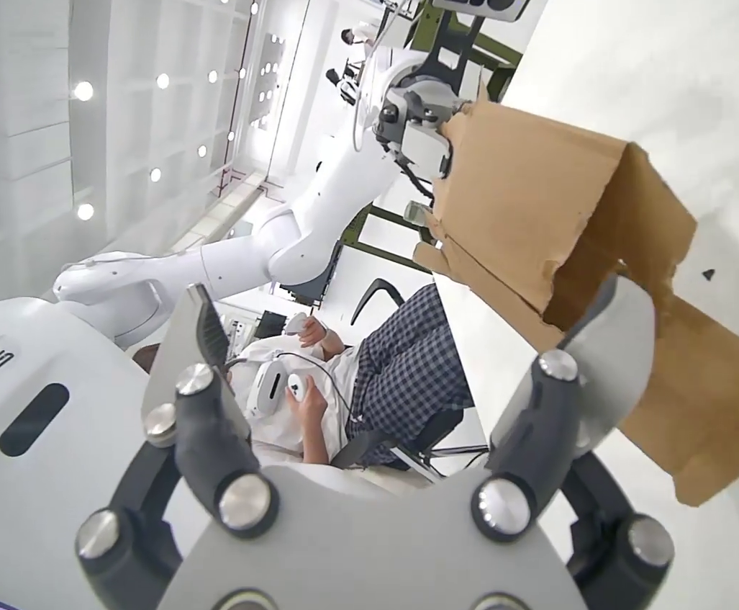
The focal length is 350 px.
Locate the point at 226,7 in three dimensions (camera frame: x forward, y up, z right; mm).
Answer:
(4870, 4712, -2329)

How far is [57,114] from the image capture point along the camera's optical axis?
10.948 ft

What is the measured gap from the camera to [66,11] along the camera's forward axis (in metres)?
2.955

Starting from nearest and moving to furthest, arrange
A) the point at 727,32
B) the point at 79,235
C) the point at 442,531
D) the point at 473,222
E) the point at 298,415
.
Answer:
the point at 442,531
the point at 473,222
the point at 727,32
the point at 298,415
the point at 79,235

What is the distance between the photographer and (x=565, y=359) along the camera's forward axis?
2.99 inches

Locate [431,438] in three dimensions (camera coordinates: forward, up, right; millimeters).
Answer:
(886, -335, 155)

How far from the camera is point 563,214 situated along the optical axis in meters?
0.116

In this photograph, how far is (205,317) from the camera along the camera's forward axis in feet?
0.338

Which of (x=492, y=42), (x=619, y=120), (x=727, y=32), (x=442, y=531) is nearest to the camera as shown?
(x=442, y=531)

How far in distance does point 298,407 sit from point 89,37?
482.8 centimetres

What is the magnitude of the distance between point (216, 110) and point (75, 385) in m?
6.830

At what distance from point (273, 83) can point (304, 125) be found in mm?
1024

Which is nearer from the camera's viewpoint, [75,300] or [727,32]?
[727,32]

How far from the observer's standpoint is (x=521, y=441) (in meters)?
0.068

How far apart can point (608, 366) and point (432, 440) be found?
2.921 feet

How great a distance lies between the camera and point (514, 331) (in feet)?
1.311

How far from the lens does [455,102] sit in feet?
0.770

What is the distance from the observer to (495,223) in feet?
0.485

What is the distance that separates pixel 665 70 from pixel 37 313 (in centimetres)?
66.1

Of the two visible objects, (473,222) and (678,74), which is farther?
(678,74)

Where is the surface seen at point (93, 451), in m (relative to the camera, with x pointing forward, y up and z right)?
(0.318, -0.132, -0.247)

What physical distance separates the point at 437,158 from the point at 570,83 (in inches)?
13.18

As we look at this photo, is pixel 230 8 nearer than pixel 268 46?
Yes
